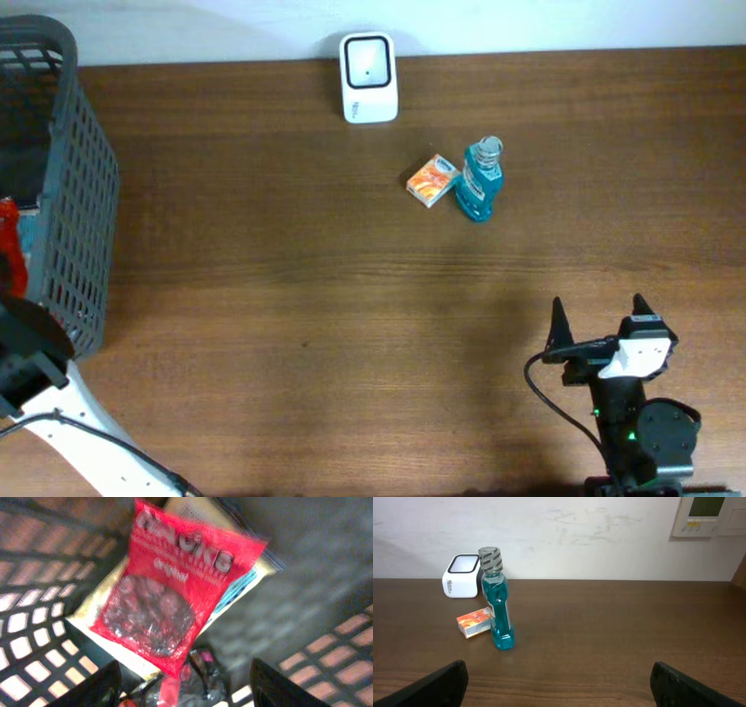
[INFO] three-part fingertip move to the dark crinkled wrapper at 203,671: 2 centimeters to the right, 12 centimeters down and 11 centimeters forward
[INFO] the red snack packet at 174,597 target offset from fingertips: 1 centimeter to the left, 0 centimeters up and 9 centimeters forward
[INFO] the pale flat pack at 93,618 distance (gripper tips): 17 centimeters
